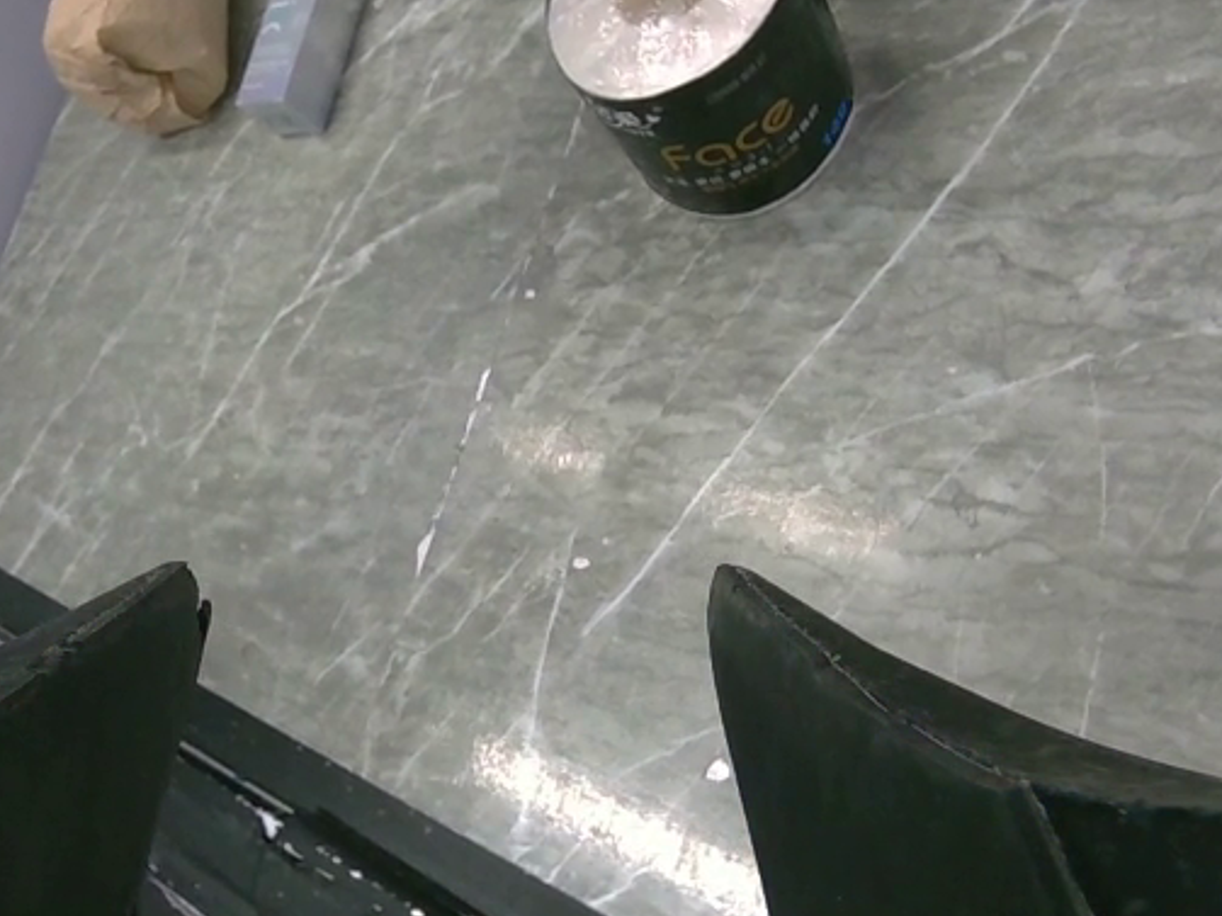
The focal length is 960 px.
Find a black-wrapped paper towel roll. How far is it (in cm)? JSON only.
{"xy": [691, 20], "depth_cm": 35.1}
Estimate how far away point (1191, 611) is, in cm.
31.2
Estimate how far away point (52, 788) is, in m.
0.100
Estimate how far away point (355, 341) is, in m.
0.540
